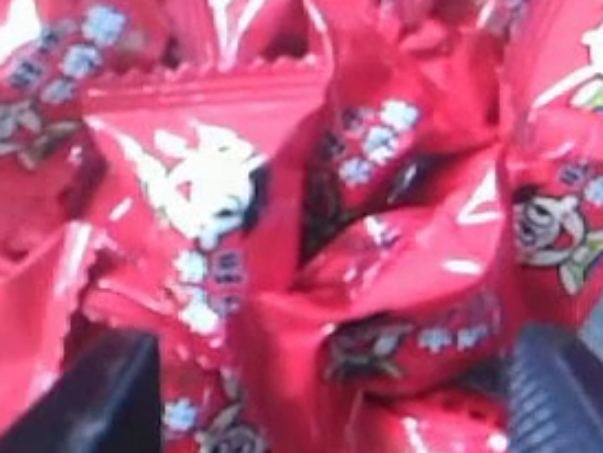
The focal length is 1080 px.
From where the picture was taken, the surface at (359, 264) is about 134 mm away.
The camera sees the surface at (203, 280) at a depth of 129 mm.
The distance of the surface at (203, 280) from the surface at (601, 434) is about 53 mm.
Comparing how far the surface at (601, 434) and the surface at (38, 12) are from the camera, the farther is the surface at (38, 12).
